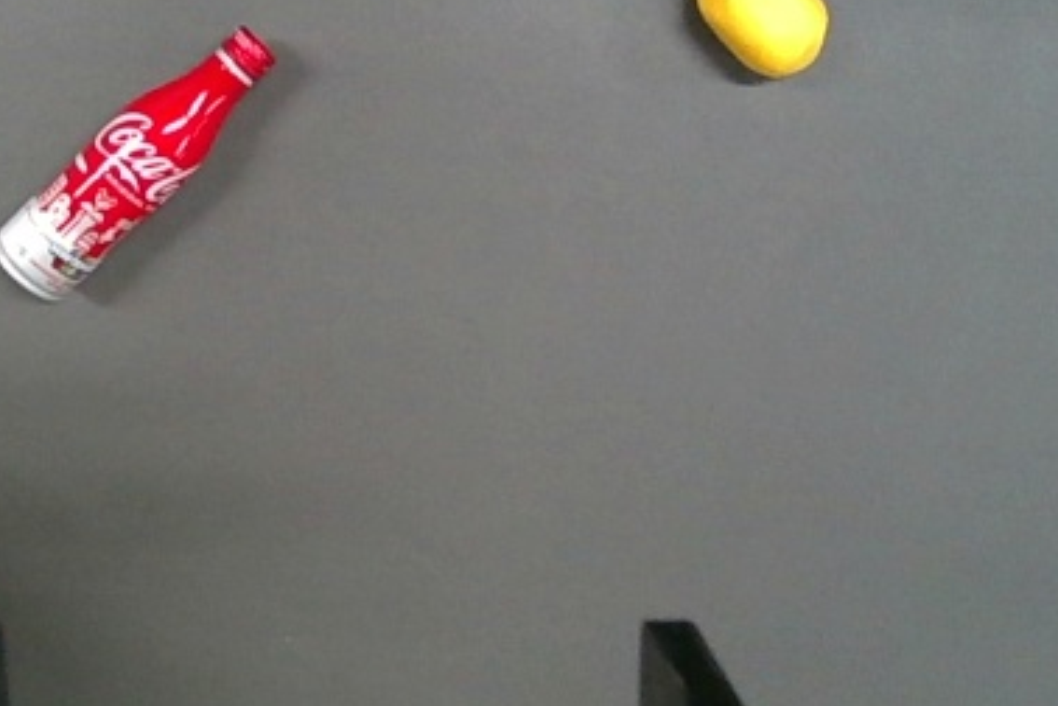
Prompt: With only leftward moves allowed in the camera's view, which of the yellow lemon or the red bottle @ (138, 158) should be moved to close the gap between them?
Response: the yellow lemon

Prompt: If the red bottle @ (138, 158) and the yellow lemon swapped places, would the red bottle @ (138, 158) end up farther left in the picture?
Response: no

